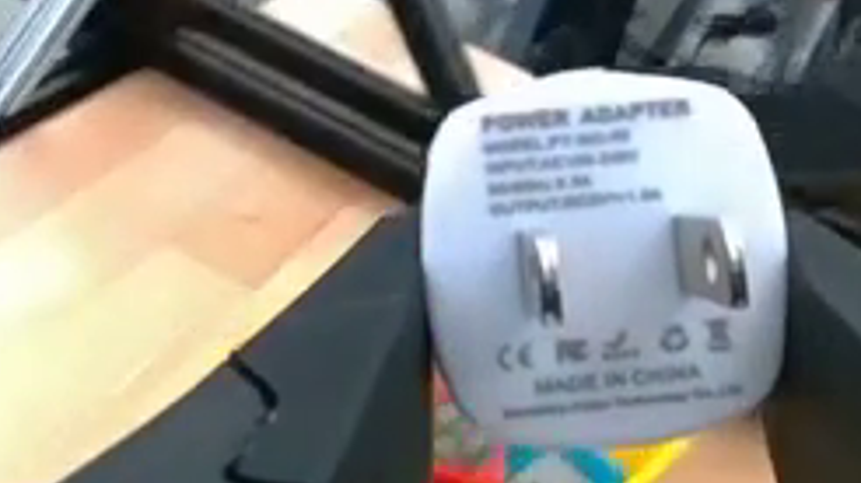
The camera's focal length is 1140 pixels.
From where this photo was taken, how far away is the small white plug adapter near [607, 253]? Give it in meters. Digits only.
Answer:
0.094
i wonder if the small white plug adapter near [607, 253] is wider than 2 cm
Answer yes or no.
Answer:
yes
